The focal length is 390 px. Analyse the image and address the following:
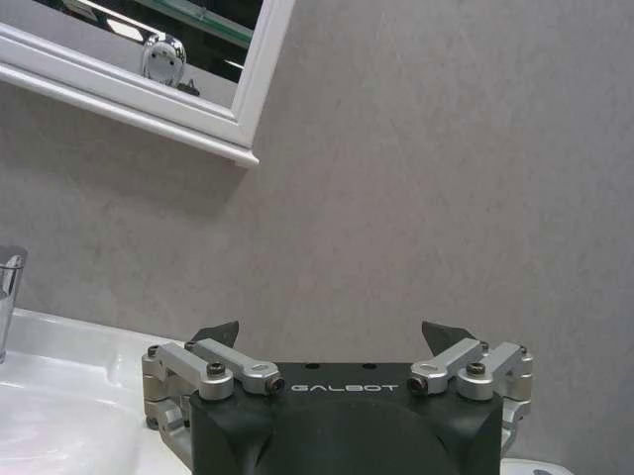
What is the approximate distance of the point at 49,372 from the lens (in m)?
0.634

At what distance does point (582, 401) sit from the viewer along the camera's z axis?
0.989m

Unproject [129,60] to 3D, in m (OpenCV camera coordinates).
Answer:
(-0.281, -0.276, 0.598)

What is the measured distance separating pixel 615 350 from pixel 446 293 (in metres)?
0.509

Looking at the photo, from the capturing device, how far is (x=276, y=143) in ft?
2.325

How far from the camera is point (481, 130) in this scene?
0.795 meters

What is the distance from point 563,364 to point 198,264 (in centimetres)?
90.7

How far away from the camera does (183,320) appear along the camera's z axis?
71.9 centimetres

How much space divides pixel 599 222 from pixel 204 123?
89.1cm

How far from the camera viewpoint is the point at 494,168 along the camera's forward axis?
0.814m

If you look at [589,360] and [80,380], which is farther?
[589,360]

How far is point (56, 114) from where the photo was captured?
2.048ft

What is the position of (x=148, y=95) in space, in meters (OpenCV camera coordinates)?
(-0.230, -0.203, 0.547)

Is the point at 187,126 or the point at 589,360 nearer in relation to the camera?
the point at 187,126

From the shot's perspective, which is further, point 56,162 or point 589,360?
point 589,360

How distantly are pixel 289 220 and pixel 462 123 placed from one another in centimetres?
40.3

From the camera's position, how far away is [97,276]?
2.215 feet

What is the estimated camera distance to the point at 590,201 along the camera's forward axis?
87.5 cm

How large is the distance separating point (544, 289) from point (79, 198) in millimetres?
985

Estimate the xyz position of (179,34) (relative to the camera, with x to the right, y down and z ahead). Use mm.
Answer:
(-208, -326, 614)

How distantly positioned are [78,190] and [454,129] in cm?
70.7
